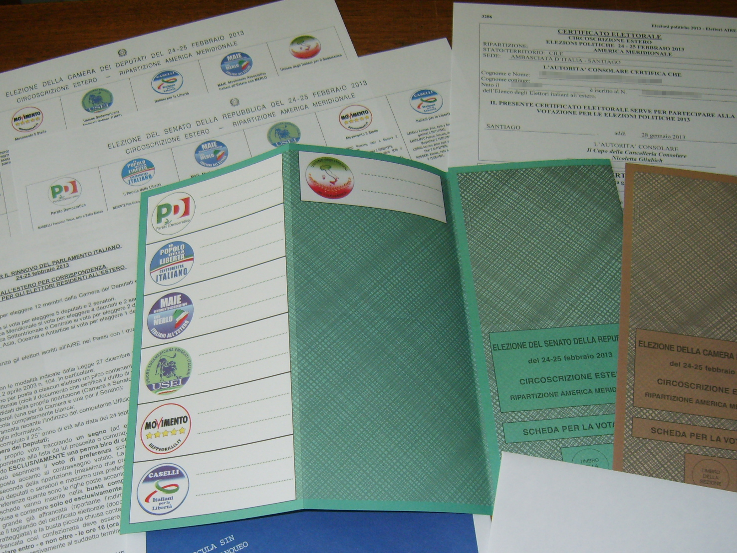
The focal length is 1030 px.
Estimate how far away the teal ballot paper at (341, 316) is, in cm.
59.0
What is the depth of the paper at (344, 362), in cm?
59.0
